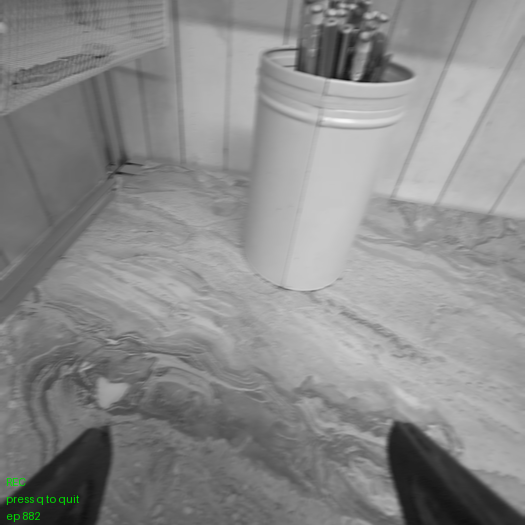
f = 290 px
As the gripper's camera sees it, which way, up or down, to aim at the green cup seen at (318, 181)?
up
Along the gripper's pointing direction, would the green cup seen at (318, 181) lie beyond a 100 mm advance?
Yes
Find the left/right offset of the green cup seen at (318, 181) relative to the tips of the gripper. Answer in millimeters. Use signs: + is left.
-46
